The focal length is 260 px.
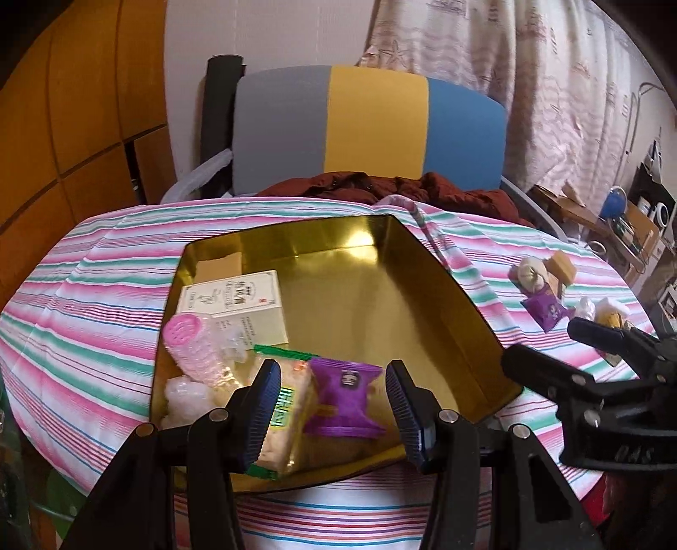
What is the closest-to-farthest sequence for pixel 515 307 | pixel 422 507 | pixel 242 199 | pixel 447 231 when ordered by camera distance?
pixel 422 507 < pixel 515 307 < pixel 447 231 < pixel 242 199

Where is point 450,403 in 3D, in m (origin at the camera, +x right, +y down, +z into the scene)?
(0.104, 0.095, 0.200)

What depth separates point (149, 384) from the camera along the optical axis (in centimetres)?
19.9

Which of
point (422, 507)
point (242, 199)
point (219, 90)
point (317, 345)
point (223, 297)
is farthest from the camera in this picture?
point (219, 90)

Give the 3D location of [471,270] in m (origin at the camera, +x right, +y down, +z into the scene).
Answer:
(0.195, -0.036, 0.328)

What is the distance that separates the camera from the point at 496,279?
34.3 centimetres

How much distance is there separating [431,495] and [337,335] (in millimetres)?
171

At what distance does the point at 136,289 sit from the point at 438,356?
1.285 feet

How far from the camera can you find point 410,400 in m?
0.09

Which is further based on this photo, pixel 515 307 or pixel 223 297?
pixel 515 307

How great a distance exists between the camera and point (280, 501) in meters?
0.14

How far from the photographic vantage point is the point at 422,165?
2.819 feet

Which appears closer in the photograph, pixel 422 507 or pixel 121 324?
pixel 422 507

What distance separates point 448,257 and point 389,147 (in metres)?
0.68

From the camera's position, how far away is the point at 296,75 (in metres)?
0.71

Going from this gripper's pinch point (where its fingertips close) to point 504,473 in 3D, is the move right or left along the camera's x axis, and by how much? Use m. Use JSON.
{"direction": "right", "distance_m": 0.052}

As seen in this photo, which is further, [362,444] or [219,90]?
[219,90]

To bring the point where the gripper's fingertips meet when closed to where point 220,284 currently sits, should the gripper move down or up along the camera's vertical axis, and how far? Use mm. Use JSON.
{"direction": "up", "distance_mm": 46}

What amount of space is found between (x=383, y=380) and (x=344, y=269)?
15.5 centimetres

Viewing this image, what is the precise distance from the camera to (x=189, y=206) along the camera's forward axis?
0.47m

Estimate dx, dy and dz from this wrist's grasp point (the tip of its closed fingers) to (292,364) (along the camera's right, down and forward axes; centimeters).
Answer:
(-3.2, 2.0, 6.9)

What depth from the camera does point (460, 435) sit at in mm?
64

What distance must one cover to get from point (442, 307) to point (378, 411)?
13.2 centimetres

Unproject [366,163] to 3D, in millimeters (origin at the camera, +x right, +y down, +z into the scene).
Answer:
(125, -491, 870)

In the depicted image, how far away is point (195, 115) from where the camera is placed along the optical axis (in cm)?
95.9

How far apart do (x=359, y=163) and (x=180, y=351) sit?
0.91 meters

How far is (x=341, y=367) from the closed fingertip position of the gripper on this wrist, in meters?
0.06
